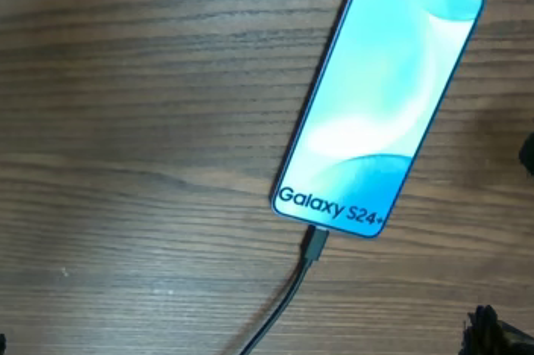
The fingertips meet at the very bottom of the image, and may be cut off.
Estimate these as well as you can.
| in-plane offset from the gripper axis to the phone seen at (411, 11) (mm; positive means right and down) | 98, -30 |
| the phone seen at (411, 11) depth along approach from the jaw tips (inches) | 8.4 |
